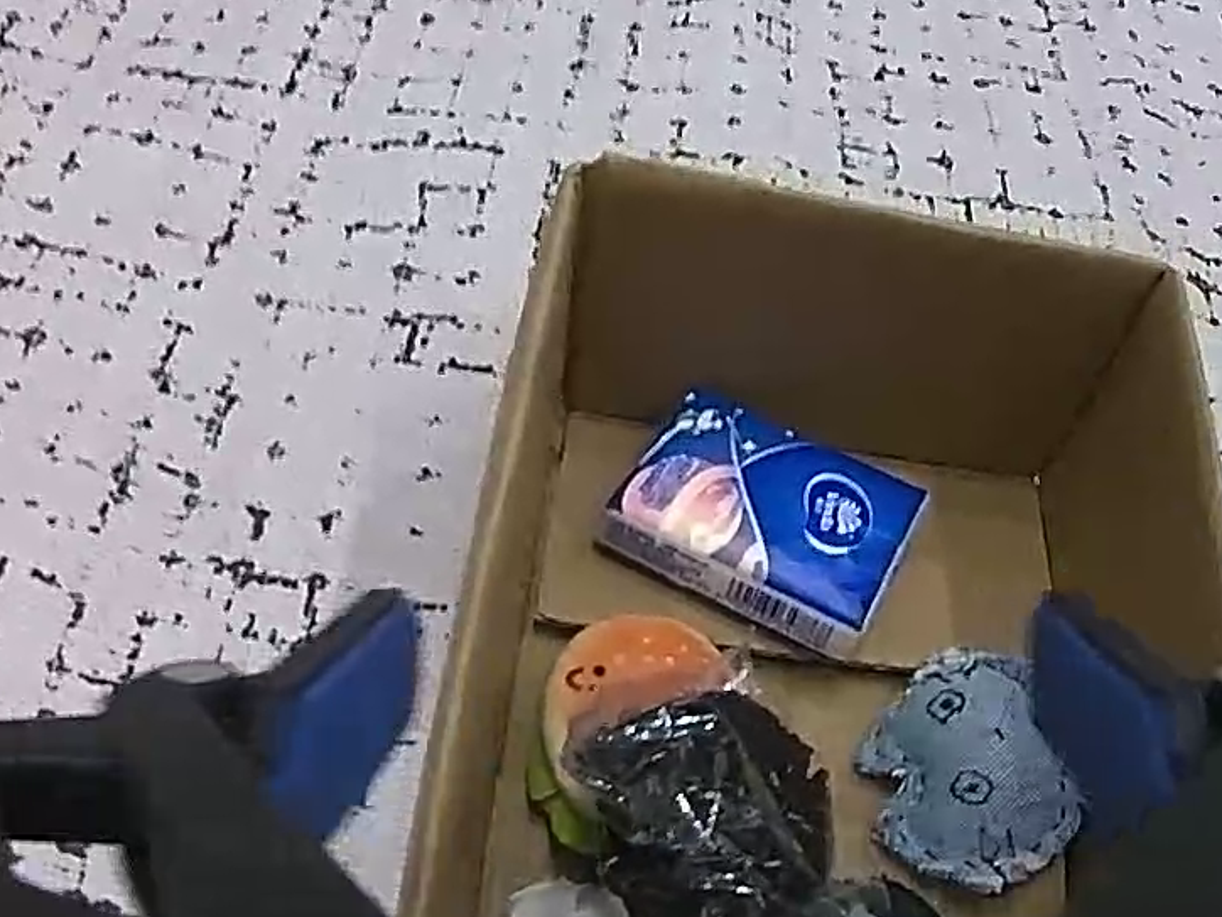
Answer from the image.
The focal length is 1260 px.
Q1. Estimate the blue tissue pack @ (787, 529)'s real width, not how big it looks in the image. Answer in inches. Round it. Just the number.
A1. 3

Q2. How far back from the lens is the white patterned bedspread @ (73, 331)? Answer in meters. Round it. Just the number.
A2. 0.35

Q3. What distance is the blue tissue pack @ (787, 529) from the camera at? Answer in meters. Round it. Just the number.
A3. 0.31

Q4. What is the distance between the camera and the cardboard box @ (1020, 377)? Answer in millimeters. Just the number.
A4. 336

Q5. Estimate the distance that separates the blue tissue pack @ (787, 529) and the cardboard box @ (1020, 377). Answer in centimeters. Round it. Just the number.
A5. 8

